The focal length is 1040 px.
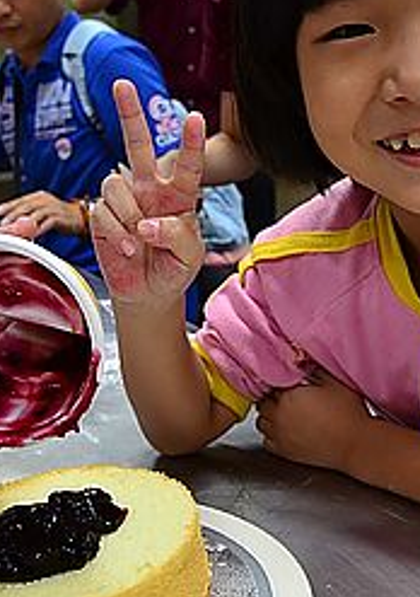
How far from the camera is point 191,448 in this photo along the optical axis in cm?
104

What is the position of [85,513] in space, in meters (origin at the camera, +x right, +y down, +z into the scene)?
(-0.09, 0.15, 0.72)

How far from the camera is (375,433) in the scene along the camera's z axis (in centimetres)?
94

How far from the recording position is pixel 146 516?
2.42 ft

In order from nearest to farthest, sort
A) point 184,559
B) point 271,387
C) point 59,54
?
point 184,559 < point 271,387 < point 59,54

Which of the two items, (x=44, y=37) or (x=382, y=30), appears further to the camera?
(x=44, y=37)

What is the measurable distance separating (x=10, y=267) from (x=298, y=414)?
12.4 inches

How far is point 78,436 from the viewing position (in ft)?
3.63

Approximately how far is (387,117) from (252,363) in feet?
1.05

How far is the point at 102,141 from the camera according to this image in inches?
84.1

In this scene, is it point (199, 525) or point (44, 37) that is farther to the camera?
point (44, 37)

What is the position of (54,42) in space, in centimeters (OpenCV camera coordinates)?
(-32, -52, 219)

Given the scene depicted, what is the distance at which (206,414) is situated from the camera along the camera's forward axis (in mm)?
1036

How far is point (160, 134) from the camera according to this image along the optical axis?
189cm

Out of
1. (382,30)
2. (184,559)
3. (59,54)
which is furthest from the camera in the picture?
(59,54)

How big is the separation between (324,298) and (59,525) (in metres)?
0.42

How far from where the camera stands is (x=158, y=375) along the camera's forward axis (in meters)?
1.00

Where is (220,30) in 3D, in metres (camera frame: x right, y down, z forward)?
(0.02, -0.56, 2.20)

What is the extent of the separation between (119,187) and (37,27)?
1393mm

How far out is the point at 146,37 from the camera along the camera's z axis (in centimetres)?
245

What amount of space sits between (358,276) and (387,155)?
0.59ft

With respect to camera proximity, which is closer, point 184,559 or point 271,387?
point 184,559

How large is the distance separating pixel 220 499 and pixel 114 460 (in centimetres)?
15
